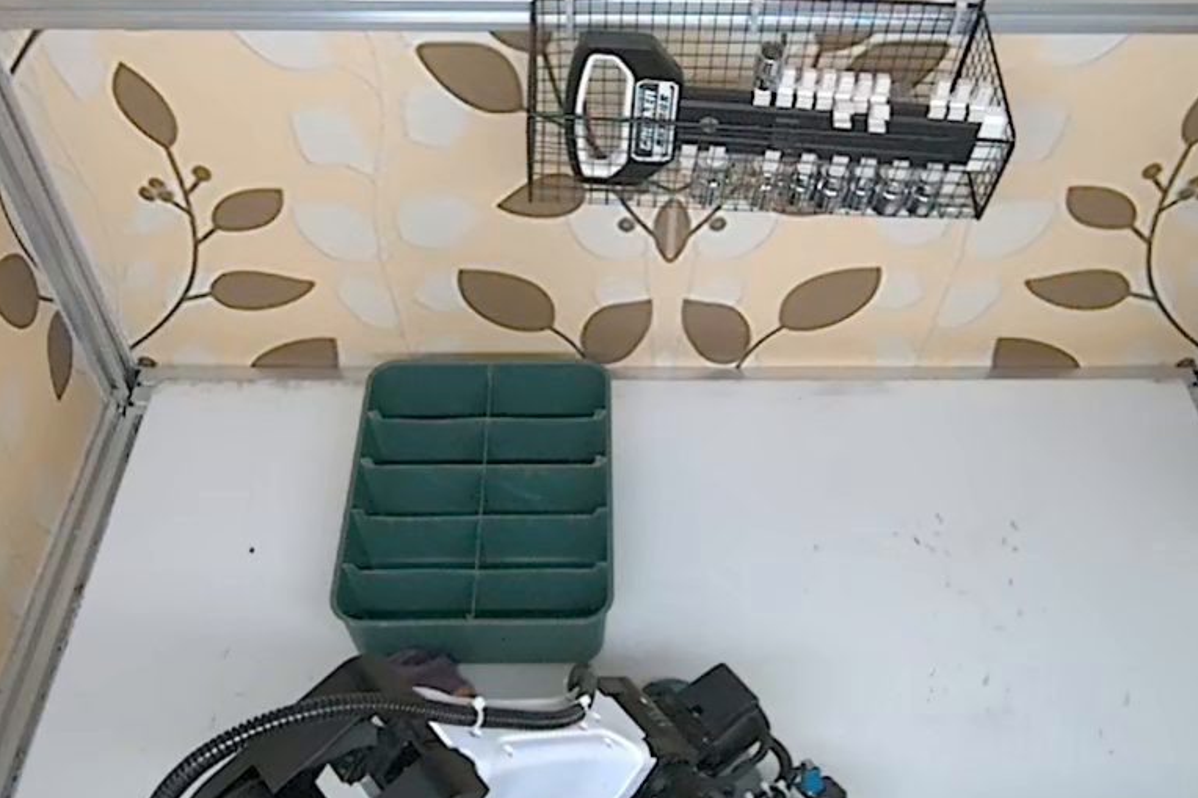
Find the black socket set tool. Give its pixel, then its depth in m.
(632, 116), 0.852 m
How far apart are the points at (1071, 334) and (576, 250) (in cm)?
53.5
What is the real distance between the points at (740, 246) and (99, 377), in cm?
69.1
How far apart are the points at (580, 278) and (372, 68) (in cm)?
29.0
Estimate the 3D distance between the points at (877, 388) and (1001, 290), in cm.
15.6
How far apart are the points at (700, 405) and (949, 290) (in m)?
0.280
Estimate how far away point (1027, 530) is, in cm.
109.8
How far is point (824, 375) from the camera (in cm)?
122.7
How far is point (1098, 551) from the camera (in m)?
1.097
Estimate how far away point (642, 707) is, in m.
0.710
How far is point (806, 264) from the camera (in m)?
1.151
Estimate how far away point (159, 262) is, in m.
1.157
